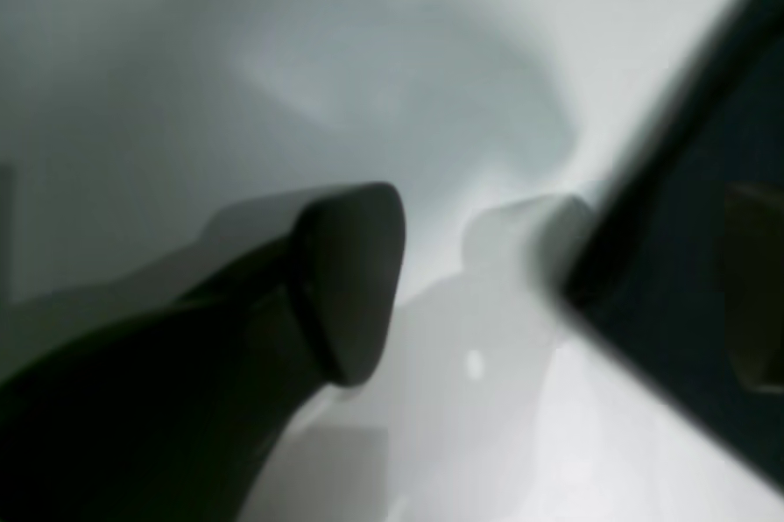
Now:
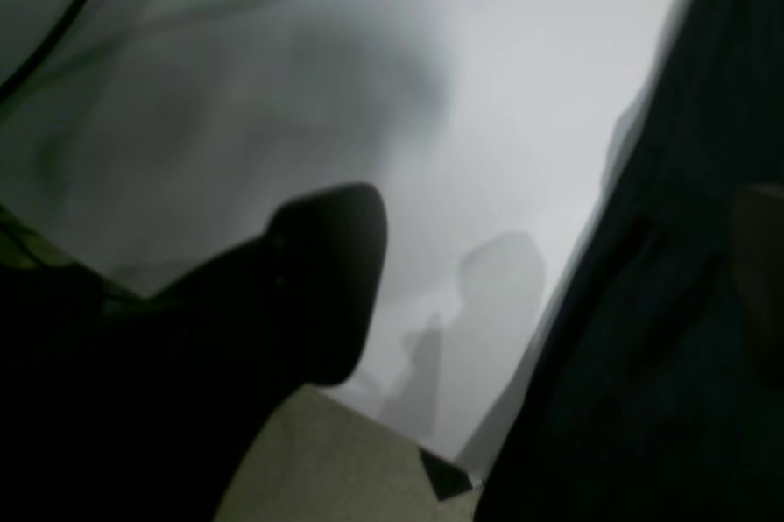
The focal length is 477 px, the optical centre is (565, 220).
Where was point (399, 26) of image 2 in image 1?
out of view
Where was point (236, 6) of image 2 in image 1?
out of view
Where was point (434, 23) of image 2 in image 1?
out of view
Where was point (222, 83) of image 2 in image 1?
out of view
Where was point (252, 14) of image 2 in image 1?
out of view
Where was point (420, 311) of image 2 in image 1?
out of view
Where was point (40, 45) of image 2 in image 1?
out of view
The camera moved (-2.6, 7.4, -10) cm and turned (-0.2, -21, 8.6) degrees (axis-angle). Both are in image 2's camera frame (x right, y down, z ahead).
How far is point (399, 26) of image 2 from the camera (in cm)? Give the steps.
Match in image 1: out of view, so can't triangulate
Estimated depth ~ 20.7 cm
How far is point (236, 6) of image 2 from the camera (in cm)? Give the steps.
Match in image 1: out of view, so can't triangulate
Estimated depth ~ 19.9 cm
